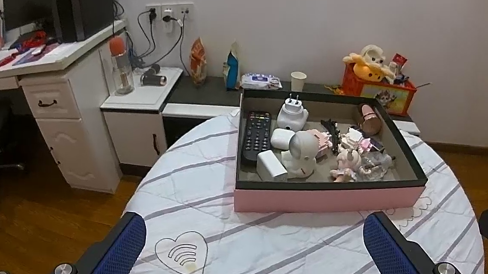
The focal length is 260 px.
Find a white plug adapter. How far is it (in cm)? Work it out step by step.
Location: (292, 112)
Opposite edges: (286, 129), (300, 100)
Span in pixels = sqrt((300 - 286)^2 + (129 - 100)^2) = 32 px
Physical span ≈ 5.7 cm
Distance from the camera = focal length * physical span / span in pixels = 260 * 5.7 / 32 = 46.3 cm
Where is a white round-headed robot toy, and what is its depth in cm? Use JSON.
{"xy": [302, 152], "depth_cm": 36.1}
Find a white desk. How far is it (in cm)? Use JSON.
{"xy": [45, 62], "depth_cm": 72.8}
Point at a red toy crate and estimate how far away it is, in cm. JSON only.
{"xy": [379, 88], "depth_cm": 108.2}
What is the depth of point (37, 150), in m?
1.39
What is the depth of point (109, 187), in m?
1.17
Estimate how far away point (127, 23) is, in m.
1.16
